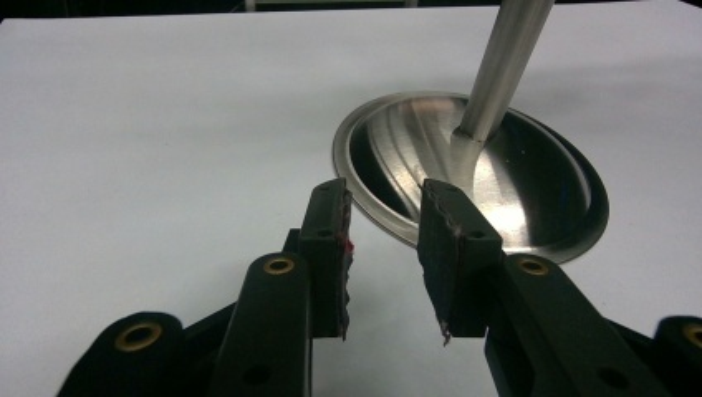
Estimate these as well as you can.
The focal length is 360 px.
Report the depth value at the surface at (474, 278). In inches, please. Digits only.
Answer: 3.1
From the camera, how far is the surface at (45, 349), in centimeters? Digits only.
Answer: 11.4
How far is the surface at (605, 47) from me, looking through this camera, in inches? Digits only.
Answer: 14.1
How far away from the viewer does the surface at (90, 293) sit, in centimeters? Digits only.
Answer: 12.8
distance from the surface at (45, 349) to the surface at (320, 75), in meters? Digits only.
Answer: 0.216
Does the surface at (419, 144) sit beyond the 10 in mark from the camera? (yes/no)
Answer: No
